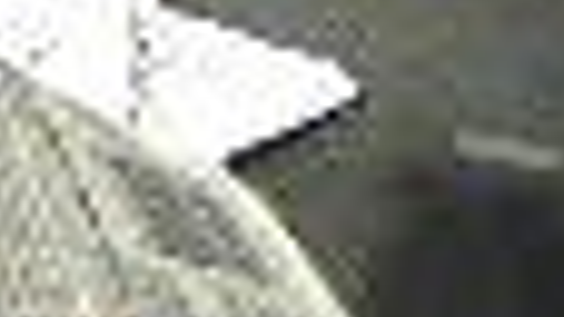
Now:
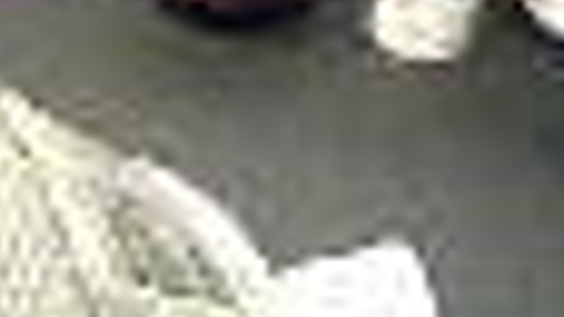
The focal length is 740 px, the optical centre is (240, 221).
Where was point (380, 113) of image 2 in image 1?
out of view
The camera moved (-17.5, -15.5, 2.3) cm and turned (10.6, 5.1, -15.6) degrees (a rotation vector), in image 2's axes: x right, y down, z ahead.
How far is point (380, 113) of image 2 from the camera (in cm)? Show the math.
Same point in image 1: out of view, so can't triangulate
Estimated depth ~ 51.8 cm
